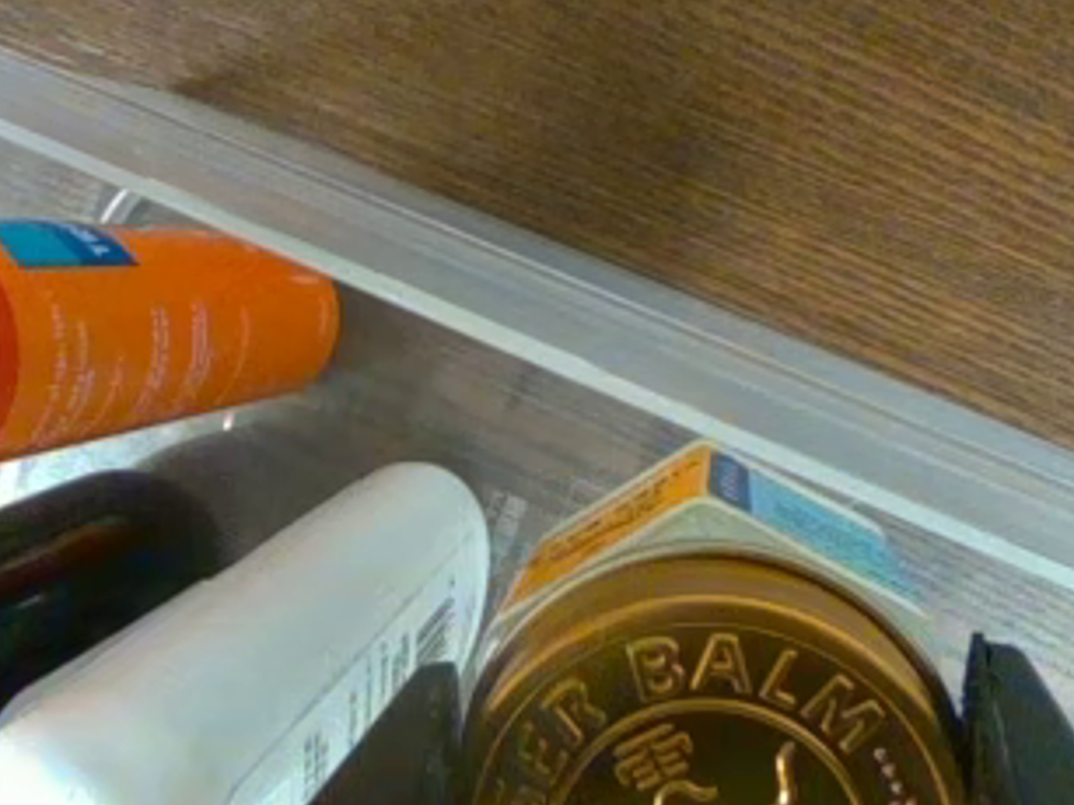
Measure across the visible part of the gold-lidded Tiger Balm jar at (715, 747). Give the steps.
Real size ≈ 3.2 cm
Endpoints: (470, 747), (949, 747)
Size in the image = 949 - 470 = 479 px
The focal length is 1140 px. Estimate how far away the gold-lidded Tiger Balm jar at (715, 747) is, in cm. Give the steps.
Depth = focal length * real size / size in the image = 1140 * 3.2 / 479 = 7.6 cm
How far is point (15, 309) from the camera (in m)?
0.12
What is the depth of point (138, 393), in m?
0.14
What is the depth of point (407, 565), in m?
0.15
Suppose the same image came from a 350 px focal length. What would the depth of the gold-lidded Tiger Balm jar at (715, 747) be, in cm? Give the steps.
Depth = focal length * real size / size in the image = 350 * 3.2 / 479 = 2.3 cm
